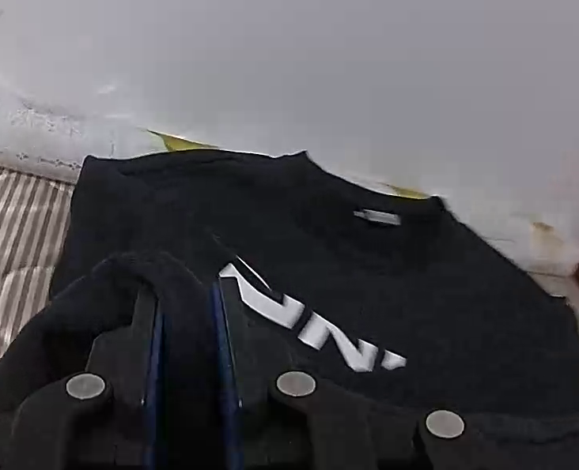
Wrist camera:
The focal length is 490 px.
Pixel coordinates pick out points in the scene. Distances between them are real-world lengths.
As the crow flies, point column 433, row 389 to point column 457, row 50 is 32 cm.
As the crow flies, point column 450, row 333 to point column 369, row 12 is 29 cm.
As the crow flies, point column 426, row 9 to point column 225, row 43 is 19 cm.
Point column 426, row 9 sits 41 cm from the camera.
